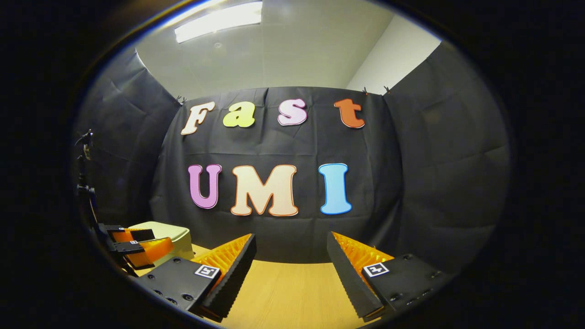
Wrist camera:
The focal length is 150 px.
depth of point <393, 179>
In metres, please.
Roughly 0.727 m

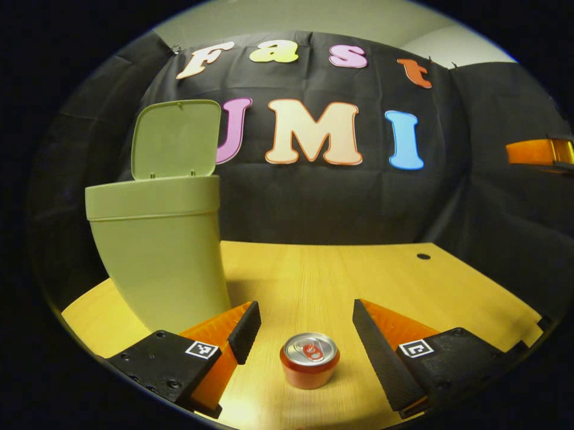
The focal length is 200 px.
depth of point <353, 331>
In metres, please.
Roughly 0.274 m

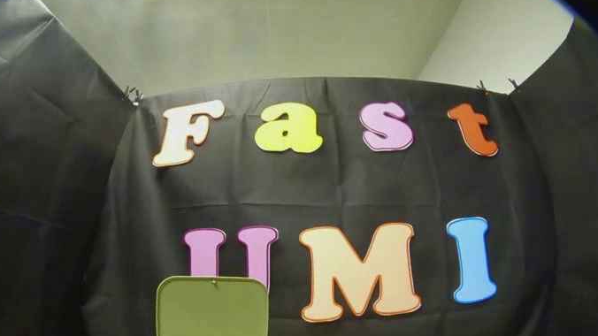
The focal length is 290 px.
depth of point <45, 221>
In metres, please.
Roughly 0.500 m

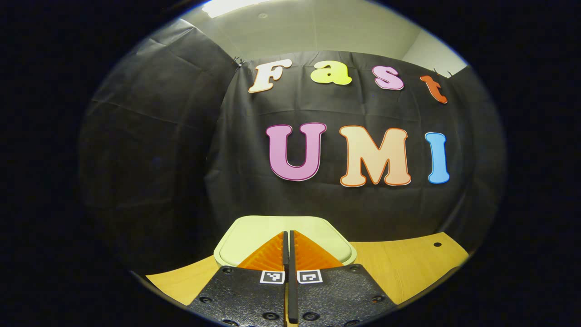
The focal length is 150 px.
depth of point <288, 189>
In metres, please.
Roughly 0.667 m

